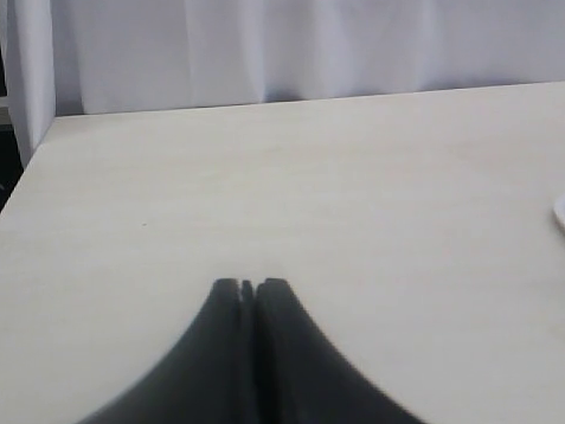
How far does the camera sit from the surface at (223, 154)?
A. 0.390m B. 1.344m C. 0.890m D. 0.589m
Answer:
D.
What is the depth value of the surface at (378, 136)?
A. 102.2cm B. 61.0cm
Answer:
B.
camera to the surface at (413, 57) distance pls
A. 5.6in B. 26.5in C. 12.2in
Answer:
B.
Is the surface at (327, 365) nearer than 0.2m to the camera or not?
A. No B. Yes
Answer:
B.
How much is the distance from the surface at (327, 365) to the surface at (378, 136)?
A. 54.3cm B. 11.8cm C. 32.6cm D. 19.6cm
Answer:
A.
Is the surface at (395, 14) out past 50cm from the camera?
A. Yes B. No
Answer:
A.
